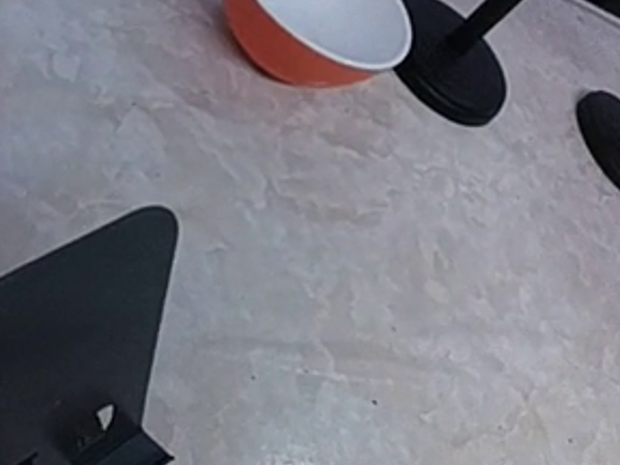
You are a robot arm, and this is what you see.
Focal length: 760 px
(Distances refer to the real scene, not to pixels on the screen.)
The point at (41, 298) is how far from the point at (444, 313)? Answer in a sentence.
A string stretched from the point at (444, 313) to the point at (41, 298) would measure 299 mm.

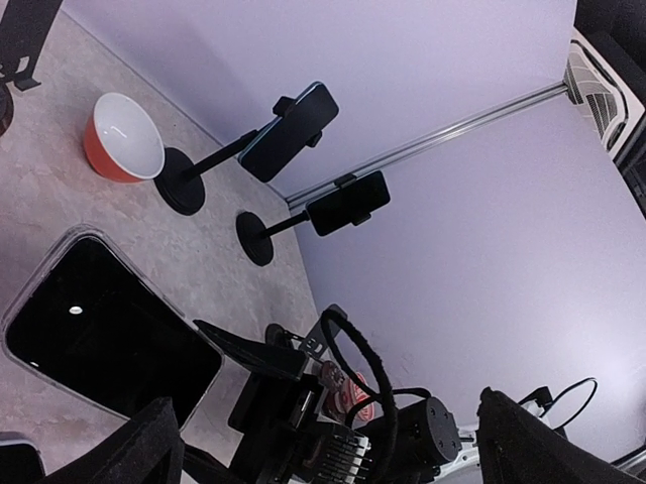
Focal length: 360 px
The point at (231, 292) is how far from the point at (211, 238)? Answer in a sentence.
A string stretched from the point at (211, 238) to the point at (231, 292) would measure 93 mm.

